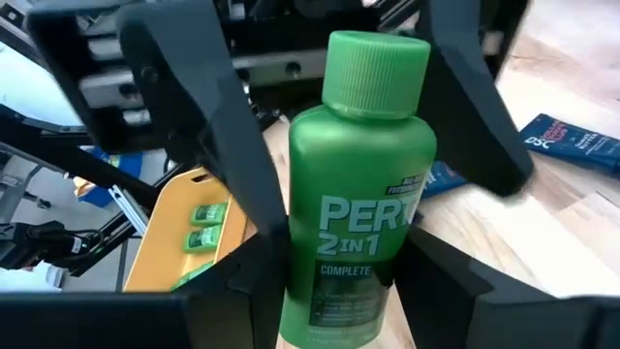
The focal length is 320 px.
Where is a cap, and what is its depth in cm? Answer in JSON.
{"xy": [375, 68], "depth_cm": 6.5}
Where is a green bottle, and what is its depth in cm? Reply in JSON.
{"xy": [362, 144], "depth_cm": 6.8}
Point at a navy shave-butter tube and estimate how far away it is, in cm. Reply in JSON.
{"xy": [558, 140], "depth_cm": 28.5}
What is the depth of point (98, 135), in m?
0.122
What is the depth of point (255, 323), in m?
0.064
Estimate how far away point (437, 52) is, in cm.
9.5
